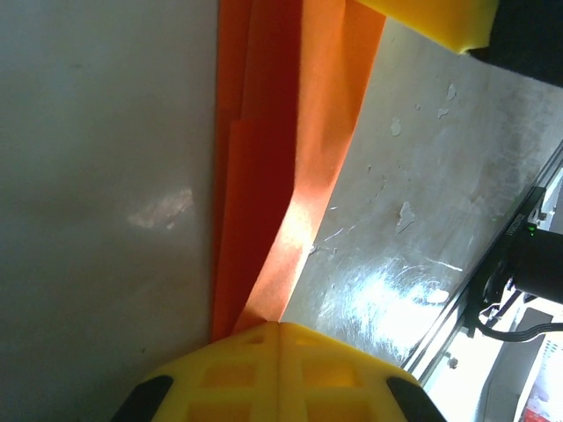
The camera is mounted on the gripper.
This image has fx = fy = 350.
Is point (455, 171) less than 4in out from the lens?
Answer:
No
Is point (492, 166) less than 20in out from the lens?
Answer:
Yes
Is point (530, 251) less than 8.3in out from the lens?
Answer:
No
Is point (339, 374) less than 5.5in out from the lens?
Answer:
Yes
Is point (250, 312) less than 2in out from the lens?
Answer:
No
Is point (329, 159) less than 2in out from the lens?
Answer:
No
